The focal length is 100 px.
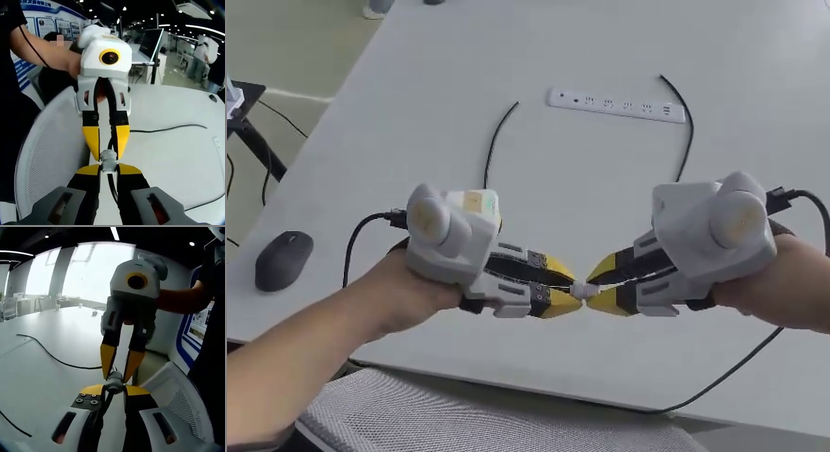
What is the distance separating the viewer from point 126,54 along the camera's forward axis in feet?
0.385

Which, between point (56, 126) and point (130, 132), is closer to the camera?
point (56, 126)

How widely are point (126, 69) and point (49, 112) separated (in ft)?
0.771

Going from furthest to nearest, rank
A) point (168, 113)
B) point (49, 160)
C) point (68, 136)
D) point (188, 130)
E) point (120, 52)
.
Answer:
point (168, 113)
point (188, 130)
point (68, 136)
point (49, 160)
point (120, 52)

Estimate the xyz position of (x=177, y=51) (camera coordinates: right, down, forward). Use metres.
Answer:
(3.299, -3.072, 3.510)

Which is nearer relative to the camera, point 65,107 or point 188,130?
point 65,107

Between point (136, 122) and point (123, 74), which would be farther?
point (136, 122)

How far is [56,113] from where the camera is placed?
0.264 m

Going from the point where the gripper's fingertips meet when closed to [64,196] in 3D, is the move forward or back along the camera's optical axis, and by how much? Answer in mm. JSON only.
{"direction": "back", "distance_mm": 83}

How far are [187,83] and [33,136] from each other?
347.2 centimetres

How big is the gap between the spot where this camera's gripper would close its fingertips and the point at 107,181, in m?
0.165

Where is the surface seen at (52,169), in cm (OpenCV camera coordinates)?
(-15.6, 15.0, 19.4)

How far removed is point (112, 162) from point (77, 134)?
0.797 ft

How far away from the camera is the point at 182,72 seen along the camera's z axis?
2967 millimetres

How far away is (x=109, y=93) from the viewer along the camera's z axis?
0.160m

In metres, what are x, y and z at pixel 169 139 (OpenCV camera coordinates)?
(0.217, 0.098, 0.318)

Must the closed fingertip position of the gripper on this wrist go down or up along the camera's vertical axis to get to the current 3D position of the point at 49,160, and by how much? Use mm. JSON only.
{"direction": "down", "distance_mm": 61}

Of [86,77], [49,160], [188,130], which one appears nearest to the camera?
[86,77]

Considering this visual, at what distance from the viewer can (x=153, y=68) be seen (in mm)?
656

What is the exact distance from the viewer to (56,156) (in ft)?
0.739

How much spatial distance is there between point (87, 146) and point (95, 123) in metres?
0.237

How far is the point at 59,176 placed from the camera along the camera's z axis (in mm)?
201

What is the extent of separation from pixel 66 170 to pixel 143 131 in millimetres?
292

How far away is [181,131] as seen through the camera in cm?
34.0

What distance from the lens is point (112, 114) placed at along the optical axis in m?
0.141

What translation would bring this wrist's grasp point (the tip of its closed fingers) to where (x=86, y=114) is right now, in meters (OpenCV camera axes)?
(-0.029, -0.064, 0.005)

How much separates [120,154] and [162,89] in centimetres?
57.6
